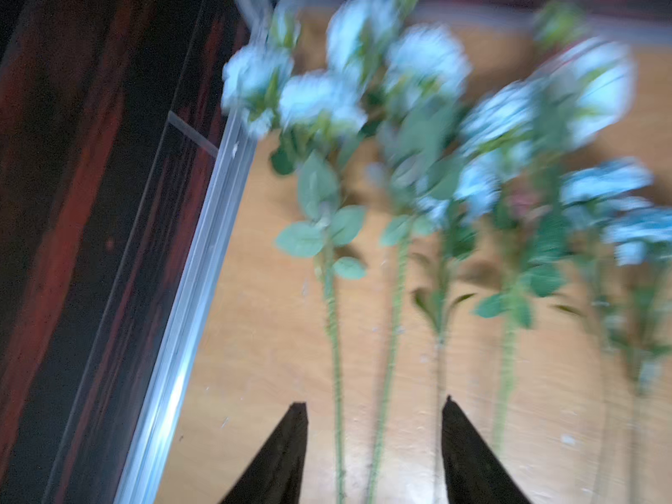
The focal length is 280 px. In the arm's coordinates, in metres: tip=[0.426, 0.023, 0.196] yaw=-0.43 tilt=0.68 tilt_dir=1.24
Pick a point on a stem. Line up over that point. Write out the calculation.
Stem: pixel (376, 464)
Where the gripper would land: (384, 352)
Error right in the image ≈ -0.009 m
Error up in the image ≈ -0.093 m
Image right, in the arm's axes = (cos(yaw), sin(yaw)) = (cos(-0.43), sin(-0.43)) = (0.909, -0.417)
Image up, in the arm's axes = (-sin(yaw), cos(yaw)) = (0.417, 0.909)
Move = error right * image right + error up * image up = -0.009 * (0.909, -0.417) + (-0.093) * (0.417, 0.909) = (-0.047, -0.081) m
New position = tip + move = (0.426, 0.023) + (-0.047, -0.081) = (0.379, -0.058) m
Length of the move = sqrt((-0.047)^2 + (-0.081)^2) = 0.094 m
Lined up before the move (within 0.02 m)? 0.094 >= 0.02, so no
